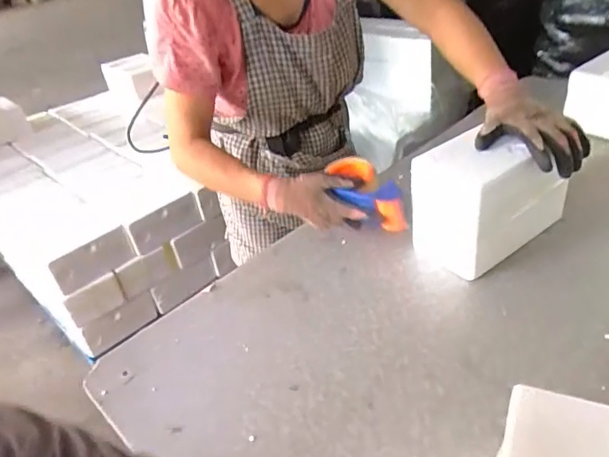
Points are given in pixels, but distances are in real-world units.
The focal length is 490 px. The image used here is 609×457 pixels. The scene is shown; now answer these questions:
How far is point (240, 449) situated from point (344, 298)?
23.9 cm

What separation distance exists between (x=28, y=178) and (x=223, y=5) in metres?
1.24

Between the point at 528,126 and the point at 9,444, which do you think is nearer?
the point at 9,444

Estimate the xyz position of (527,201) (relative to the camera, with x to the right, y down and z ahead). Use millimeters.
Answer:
(309, -37, 654)

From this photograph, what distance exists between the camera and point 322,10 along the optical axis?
0.84m

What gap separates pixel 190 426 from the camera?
551mm

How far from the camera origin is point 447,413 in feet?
1.69

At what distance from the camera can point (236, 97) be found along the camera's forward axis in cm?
82.3

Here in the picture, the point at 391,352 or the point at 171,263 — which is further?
the point at 171,263

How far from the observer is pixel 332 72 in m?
0.89

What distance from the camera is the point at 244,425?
0.54 metres

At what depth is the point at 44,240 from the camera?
5.726ft

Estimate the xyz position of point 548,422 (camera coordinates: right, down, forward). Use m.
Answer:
(0.188, 0.149, 0.362)

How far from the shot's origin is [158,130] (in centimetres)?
186.3

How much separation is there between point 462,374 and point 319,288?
23.6 cm

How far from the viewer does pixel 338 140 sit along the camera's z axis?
1.02 metres

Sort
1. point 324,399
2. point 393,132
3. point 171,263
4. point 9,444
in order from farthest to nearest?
1. point 393,132
2. point 171,263
3. point 324,399
4. point 9,444

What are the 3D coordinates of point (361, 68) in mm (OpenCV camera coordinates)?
(108, -303, 918)

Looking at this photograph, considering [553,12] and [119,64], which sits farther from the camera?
[119,64]

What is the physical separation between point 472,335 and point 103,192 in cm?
132.8

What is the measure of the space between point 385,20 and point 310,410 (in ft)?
6.90

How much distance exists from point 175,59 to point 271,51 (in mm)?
159

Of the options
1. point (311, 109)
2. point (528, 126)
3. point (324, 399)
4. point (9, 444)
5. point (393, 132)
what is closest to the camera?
point (9, 444)
